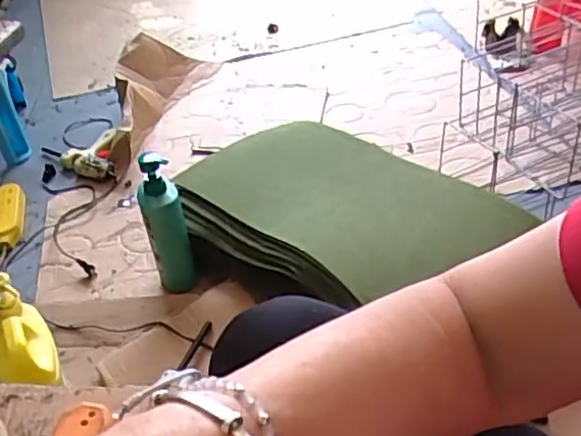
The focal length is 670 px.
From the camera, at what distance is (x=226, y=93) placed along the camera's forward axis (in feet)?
5.588

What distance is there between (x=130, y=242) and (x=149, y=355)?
1.015 ft

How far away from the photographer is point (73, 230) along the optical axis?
129.5 centimetres

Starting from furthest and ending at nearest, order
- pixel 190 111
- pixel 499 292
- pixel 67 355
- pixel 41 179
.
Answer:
pixel 190 111 → pixel 41 179 → pixel 67 355 → pixel 499 292

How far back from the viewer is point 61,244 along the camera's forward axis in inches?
49.48

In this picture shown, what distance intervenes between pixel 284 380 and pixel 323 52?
163.8cm

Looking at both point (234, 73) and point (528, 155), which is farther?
point (234, 73)

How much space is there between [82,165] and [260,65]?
0.600 m

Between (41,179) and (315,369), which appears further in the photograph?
(41,179)

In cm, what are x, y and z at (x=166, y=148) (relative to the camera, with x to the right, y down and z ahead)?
(-28.4, -15.9, 151.1)

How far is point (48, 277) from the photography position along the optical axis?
1196 mm

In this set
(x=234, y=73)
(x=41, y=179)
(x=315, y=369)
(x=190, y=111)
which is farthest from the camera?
(x=234, y=73)

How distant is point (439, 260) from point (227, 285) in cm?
33.4

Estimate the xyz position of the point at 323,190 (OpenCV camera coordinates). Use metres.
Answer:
(0.054, -0.047, 1.130)

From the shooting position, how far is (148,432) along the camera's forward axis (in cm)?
24.1

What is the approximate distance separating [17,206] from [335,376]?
1195 millimetres

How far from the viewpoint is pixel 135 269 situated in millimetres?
1205

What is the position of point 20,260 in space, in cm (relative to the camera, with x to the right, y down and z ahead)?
(-50.9, 8.1, 123.2)

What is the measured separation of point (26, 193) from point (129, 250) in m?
0.328

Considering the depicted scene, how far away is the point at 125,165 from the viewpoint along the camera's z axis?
1390mm

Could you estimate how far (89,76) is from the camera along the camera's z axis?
5.741 ft

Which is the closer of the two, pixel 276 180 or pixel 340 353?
pixel 340 353

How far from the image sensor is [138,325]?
1072 mm
